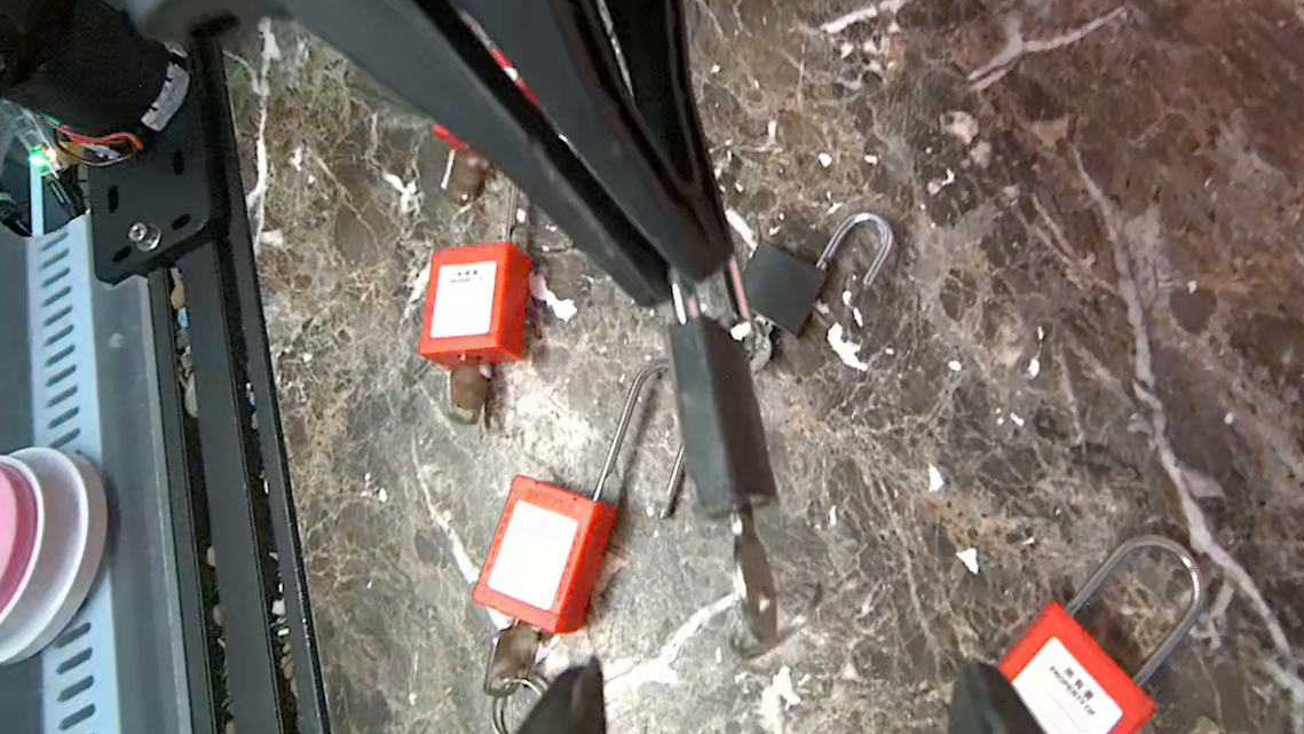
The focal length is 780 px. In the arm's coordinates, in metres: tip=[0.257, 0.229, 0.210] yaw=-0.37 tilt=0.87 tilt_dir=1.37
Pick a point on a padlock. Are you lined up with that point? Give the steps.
Padlock: pixel (1088, 703)
Going straight down, the gripper lands at: (868, 634)
Gap right in the image ≈ 0.068 m
Gap up in the image ≈ -0.018 m
Image right, in the arm's axes = (cos(yaw), sin(yaw)) = (cos(-0.37), sin(-0.37)) = (0.932, -0.362)
Image up, in the arm's axes = (-sin(yaw), cos(yaw)) = (0.362, 0.932)
Move = gap right × image right + gap up × image up = 0.068 × (0.932, -0.362) + (-0.018) × (0.362, 0.932) = (0.057, -0.041) m
New position = tip + move = (0.257, 0.229) + (0.057, -0.041) = (0.314, 0.188) m
Distance to move = √(0.057² + (-0.041)²) = 0.070 m
Lined up (within 0.02 m)? 0.070 ≥ 0.02, so no
